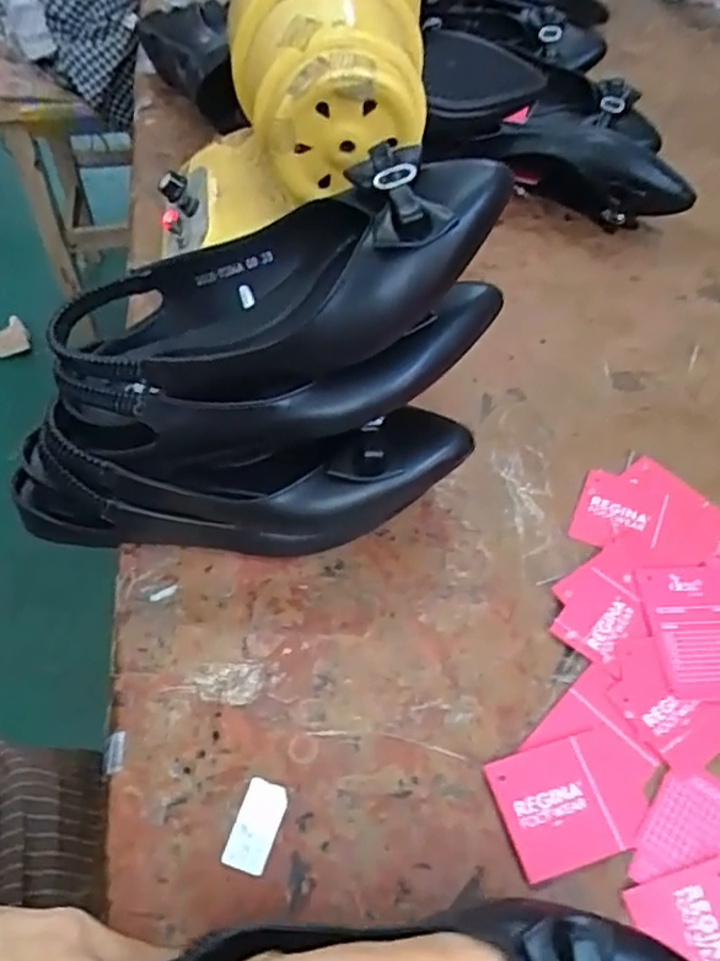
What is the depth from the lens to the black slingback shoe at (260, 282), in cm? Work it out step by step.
Edge pixels: (56, 357), (512, 179)
True size across the line of sight: about 24.6 cm
Size in the image = sqrt((512 - 56)^2 + (357 - 179)^2) = 490 px
Focal length: about 720 px
Distance = focal length * true size / size in the image = 720 * 24.6 / 490 = 36.1 cm
